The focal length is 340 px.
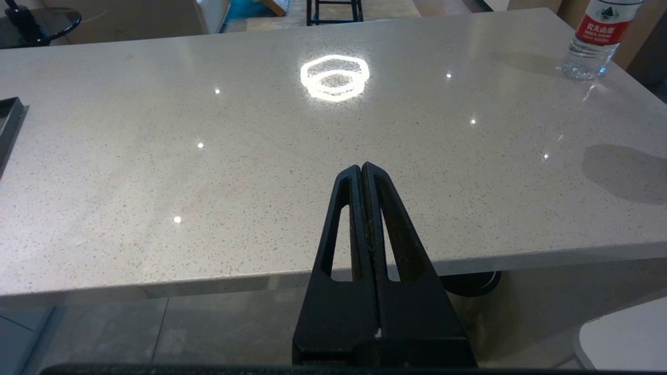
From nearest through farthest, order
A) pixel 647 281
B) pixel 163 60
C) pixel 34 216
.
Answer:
pixel 34 216 < pixel 647 281 < pixel 163 60

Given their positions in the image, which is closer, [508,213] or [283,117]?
[508,213]

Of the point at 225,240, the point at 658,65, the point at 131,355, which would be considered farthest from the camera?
the point at 658,65

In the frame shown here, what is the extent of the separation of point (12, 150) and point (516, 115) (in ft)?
2.456

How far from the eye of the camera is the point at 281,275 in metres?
0.345

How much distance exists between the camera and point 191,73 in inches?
24.24

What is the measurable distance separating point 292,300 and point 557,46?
1.035 m

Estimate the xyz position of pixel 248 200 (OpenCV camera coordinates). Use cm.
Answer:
(-10.5, 1.3, 40.8)

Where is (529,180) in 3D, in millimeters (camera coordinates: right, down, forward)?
(242, -12, 406)

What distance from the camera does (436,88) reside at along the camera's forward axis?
545 mm

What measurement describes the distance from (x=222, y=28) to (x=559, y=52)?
257.2 cm

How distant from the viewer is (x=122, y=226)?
39.0cm

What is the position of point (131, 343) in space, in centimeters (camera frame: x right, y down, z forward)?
(-68.0, 51.4, 110.9)

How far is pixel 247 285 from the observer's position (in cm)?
35.2

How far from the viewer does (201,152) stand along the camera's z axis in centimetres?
47.1

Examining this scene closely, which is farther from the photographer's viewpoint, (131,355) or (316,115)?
(131,355)

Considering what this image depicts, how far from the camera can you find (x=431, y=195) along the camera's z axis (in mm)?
398

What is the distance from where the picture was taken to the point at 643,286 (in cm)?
50.3

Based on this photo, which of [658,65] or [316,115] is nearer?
[316,115]

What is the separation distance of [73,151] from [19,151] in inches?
3.26

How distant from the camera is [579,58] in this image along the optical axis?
0.523 meters

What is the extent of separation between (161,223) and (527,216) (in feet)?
1.385

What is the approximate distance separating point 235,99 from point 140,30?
2.035 metres
